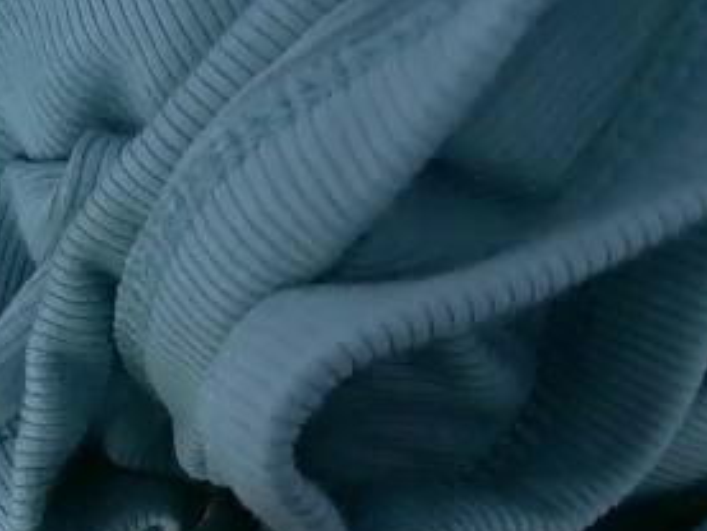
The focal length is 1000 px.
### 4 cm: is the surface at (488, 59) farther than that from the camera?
Yep

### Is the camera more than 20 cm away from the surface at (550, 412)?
Nope

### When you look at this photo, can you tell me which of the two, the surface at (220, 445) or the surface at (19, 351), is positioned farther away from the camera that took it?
The surface at (19, 351)

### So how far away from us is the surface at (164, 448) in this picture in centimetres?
11.9 cm

